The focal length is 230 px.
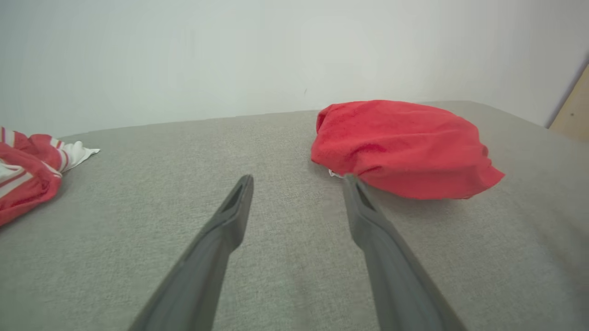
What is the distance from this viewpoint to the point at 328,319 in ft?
0.543

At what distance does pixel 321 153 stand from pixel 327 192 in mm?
45

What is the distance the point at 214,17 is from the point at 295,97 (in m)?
0.276

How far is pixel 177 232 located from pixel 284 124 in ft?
0.866

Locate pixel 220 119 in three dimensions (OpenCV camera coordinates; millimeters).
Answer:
(-145, -110, 433)

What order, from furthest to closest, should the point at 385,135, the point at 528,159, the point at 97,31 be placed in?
the point at 97,31 → the point at 528,159 → the point at 385,135

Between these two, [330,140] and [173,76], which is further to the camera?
[173,76]

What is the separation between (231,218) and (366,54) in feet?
2.280

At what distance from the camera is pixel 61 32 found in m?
0.443

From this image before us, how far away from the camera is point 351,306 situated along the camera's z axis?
173 millimetres

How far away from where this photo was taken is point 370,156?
222 mm

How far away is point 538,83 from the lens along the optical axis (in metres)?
0.841

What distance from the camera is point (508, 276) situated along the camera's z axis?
19.4cm

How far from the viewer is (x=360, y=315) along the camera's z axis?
0.554 feet

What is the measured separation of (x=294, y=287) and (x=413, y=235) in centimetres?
12.8

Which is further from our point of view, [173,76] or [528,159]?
[173,76]

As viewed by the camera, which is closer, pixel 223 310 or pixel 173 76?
pixel 223 310

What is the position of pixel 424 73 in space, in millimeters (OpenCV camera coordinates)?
(416, -331, 704)

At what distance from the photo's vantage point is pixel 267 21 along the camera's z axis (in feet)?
1.748

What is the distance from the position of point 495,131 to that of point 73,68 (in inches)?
35.51

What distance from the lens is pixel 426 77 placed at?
0.715 metres

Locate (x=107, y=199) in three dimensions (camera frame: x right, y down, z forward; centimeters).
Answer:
(-20.9, 2.6, 24.2)

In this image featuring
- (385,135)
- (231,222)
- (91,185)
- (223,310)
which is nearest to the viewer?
(231,222)
